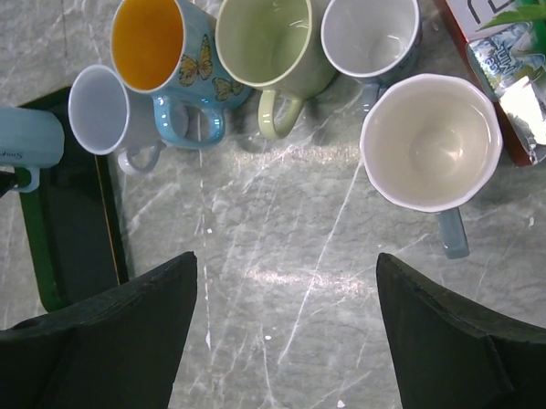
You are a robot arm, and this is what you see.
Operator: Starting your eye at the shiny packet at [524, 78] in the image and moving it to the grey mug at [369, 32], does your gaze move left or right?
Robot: left
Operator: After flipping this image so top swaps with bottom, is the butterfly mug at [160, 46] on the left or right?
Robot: left
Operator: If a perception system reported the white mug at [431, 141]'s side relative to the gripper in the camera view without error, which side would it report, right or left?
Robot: right
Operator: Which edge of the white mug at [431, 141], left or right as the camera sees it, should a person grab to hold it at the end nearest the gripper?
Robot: left
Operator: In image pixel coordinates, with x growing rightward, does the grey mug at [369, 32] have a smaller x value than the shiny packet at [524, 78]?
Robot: yes
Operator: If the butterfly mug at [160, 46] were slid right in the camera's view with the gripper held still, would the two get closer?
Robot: yes
